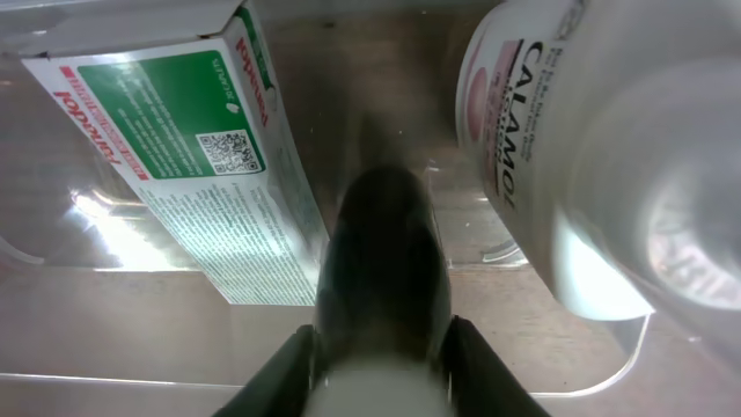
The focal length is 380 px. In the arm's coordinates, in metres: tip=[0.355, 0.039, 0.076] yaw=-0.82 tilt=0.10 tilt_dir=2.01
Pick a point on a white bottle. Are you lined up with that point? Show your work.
White bottle: pixel (602, 174)
Spot straight below the gripper: (386, 210)
Error right in the picture ≈ 0.035 m
Error up in the picture ≈ 0.052 m
Picture right, in the arm's axes = (cos(yaw), sin(yaw)) = (cos(-0.82), sin(-0.82)) = (0.682, -0.731)
Picture up, in the arm's axes = (-sin(yaw), cos(yaw)) = (0.731, 0.682)
Move = error right × picture right + error up × picture up = 0.035 × (0.682, -0.731) + 0.052 × (0.731, 0.682) = (0.062, 0.010) m
New position = tip + move = (0.355, 0.039) + (0.062, 0.010) = (0.417, 0.049) m
Length of the move = √(0.062² + 0.010²) = 0.063 m
Lined up (within 0.02 m)? 0.063 ≥ 0.02, so no
